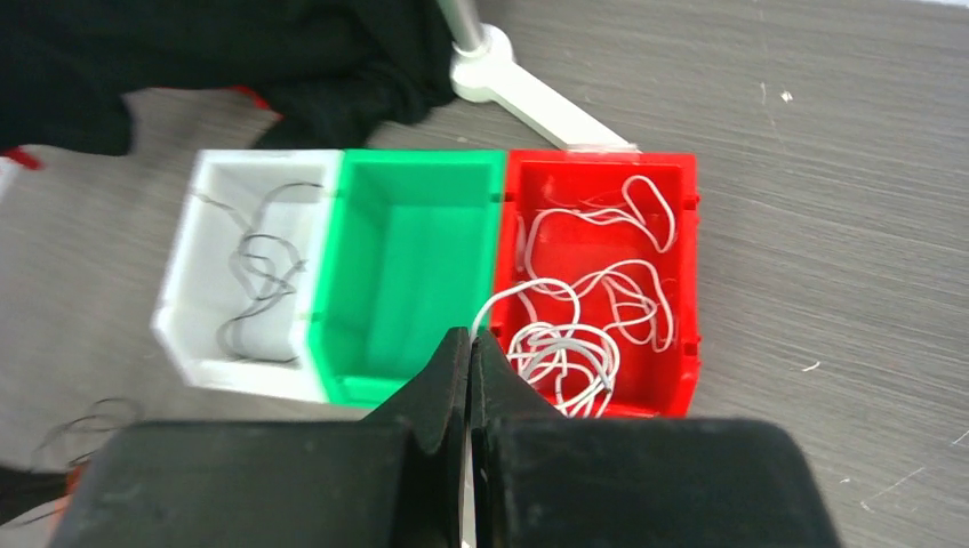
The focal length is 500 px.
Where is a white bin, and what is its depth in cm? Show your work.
Position in the image: (203, 299)
Endpoints: (238, 390), (252, 151)
Apparent size = sqrt((252 - 238)^2 + (390 - 151)^2) = 239 px
True size: about 18.1 cm
Distance = focal length * true size / apparent size = 500 * 18.1 / 239 = 37.9 cm
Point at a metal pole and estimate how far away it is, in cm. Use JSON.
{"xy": [465, 37], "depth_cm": 37.2}
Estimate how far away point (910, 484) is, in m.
0.307
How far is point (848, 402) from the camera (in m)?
0.325
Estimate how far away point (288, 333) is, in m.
0.411
